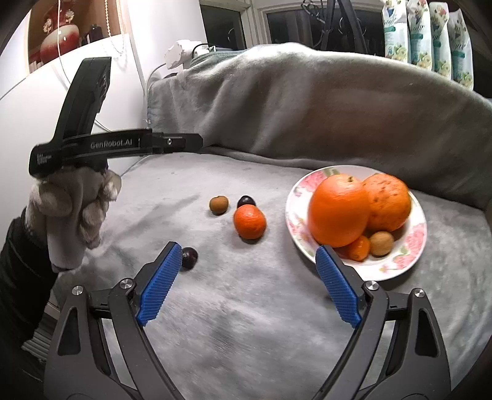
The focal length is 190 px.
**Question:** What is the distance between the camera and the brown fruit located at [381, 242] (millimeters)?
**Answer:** 152 millimeters

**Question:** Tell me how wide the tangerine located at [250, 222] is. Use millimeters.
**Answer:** 37 millimeters

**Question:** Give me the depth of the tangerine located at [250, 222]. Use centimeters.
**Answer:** 20.4 centimeters

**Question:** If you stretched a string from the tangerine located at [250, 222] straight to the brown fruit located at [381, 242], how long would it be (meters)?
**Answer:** 0.144 meters

